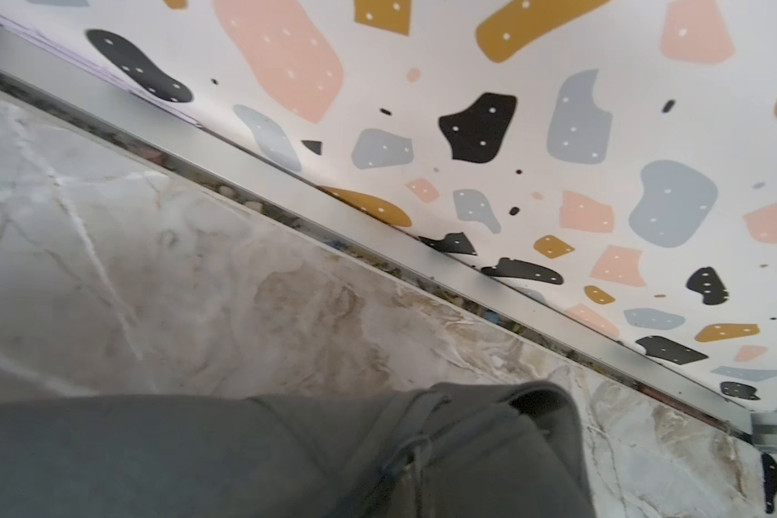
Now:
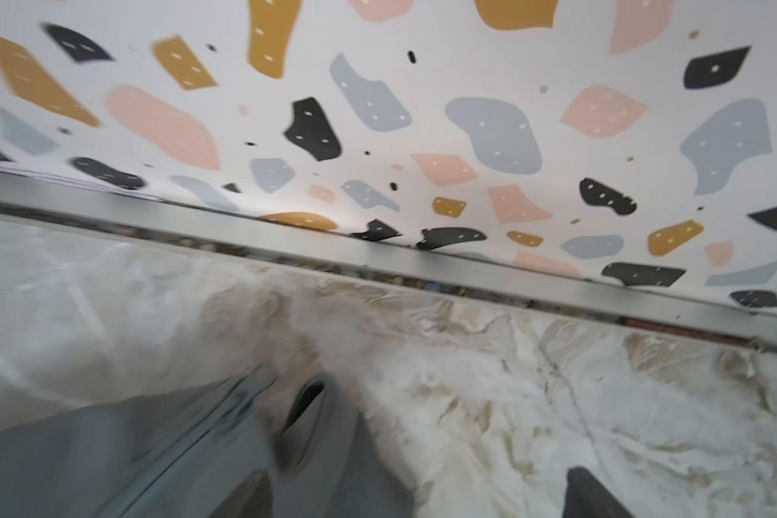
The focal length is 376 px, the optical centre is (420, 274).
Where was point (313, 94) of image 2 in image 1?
[519, 94]
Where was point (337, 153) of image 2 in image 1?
[484, 159]
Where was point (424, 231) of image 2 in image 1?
[503, 259]
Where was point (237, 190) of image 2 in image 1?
[318, 150]
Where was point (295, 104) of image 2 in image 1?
[487, 96]
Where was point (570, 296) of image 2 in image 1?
[603, 353]
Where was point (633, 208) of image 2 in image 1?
[721, 301]
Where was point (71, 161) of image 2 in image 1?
[91, 32]
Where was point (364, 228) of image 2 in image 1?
[440, 237]
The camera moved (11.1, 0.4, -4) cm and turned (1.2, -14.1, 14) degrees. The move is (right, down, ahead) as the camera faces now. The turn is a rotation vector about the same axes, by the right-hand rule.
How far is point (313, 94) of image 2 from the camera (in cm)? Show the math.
Match in image 1: (519, 94)
Lens distortion: small, but non-square pixels can throw off triangulation
Estimated depth ≈ 18.1 cm
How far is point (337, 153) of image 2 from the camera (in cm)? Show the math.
Match in image 1: (484, 159)
Lens distortion: small
With the camera's turn undone = (484, 159) rotated by (-1.2, 14.1, -14) degrees = (552, 136)
Shift in x = 552 − 337 = 215 px
Pixels from centre = 552 − 420 = 132 px
Depth = (focal length × move right − pixels from centre × move ahead) ÷ shift = (376 × 11.1 − 132 × (-4)) ÷ 215 = (4173.6 − (-528)) ÷ 215 = 4701.6 ÷ 215 = 21.9 cm
